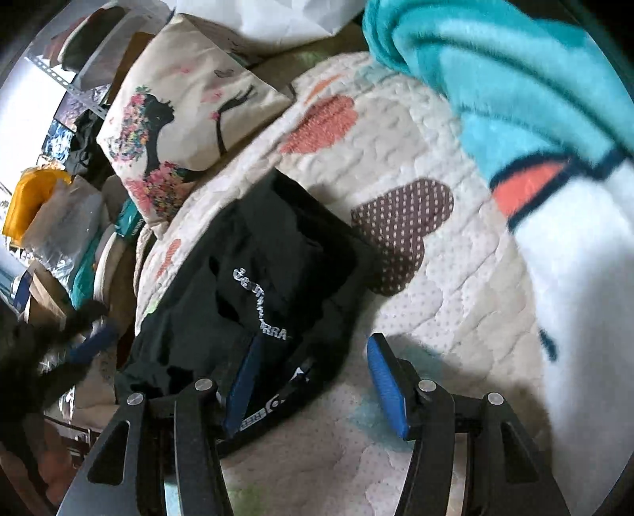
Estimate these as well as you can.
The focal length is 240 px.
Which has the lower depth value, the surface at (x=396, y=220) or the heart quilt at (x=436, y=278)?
the heart quilt at (x=436, y=278)
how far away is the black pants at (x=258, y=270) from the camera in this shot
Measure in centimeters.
15.2 cm
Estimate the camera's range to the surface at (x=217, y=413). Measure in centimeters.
6.5 cm
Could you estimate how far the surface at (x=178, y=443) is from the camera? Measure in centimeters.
4.6 cm
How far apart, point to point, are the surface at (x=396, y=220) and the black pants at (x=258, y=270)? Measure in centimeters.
9.3 cm
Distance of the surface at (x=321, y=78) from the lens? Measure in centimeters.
29.4 cm
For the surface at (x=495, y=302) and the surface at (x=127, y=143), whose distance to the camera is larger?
the surface at (x=127, y=143)
